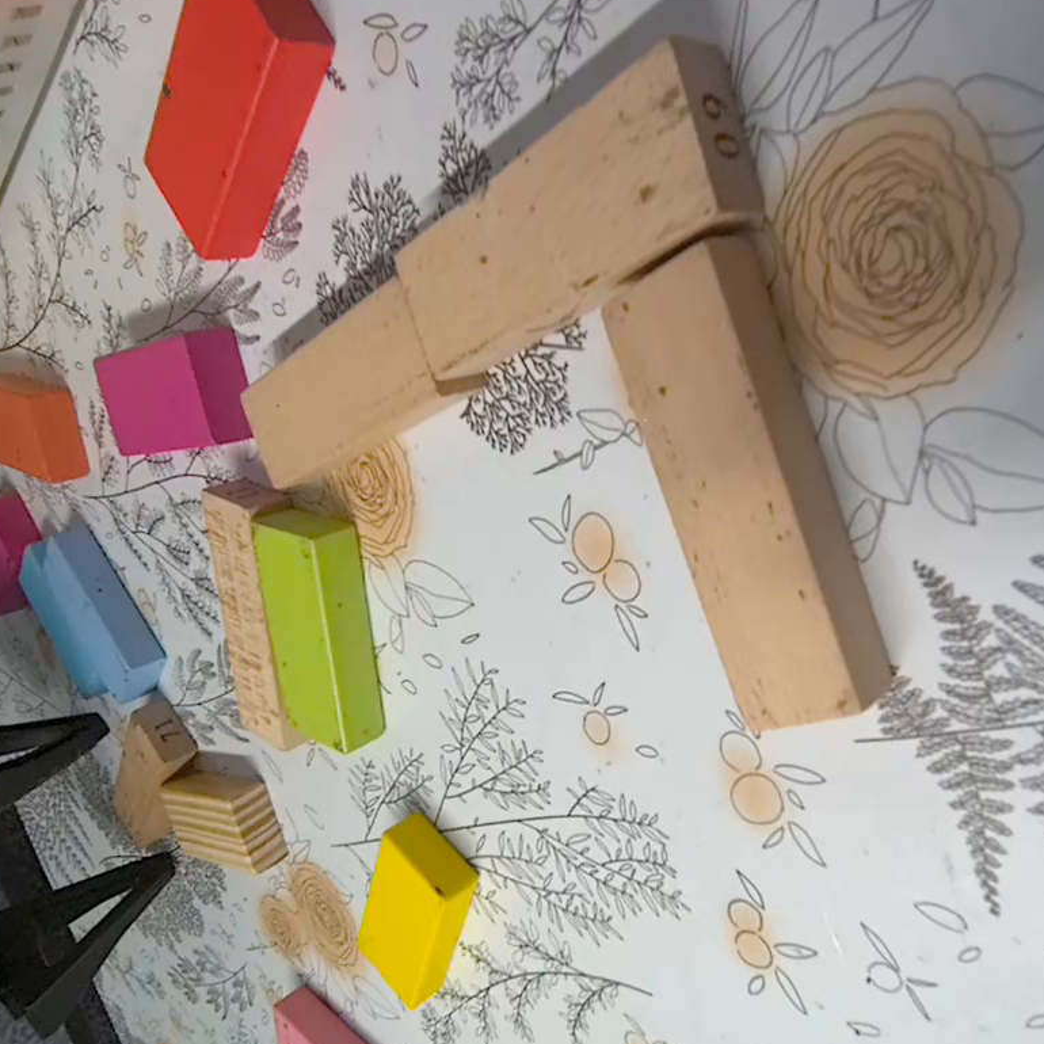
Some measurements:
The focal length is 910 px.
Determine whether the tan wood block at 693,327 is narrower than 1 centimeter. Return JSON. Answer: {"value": false}
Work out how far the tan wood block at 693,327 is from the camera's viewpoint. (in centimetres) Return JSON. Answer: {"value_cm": 15.0}
